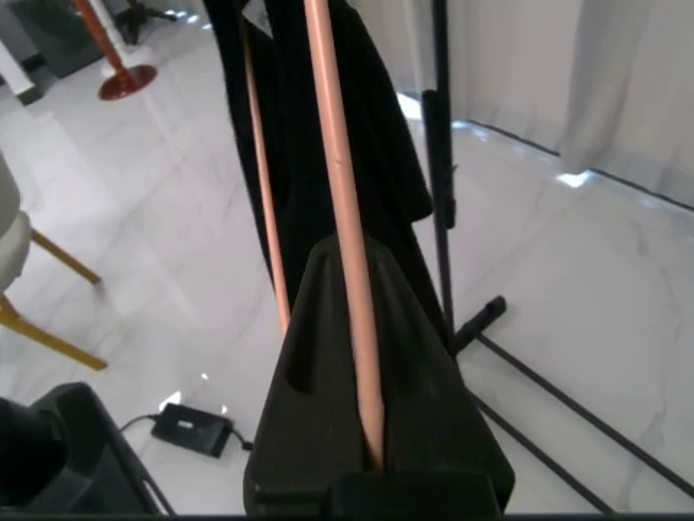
Of pixel (245, 284) and pixel (12, 44), the camera is closer to pixel (245, 284).
The camera depth at pixel (60, 113) is 9.2 feet.
Looking through the camera, pixel (103, 329) is about 5.1 feet away.
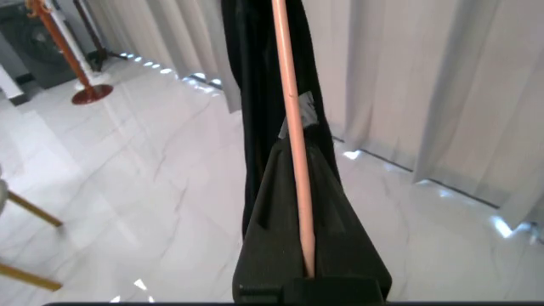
Of pixel (99, 108) and pixel (82, 167), the camera is closer to pixel (82, 167).
The camera depth at pixel (427, 136) is 4.1 feet.
Looking through the camera, pixel (432, 91) is about 3.7 feet away.
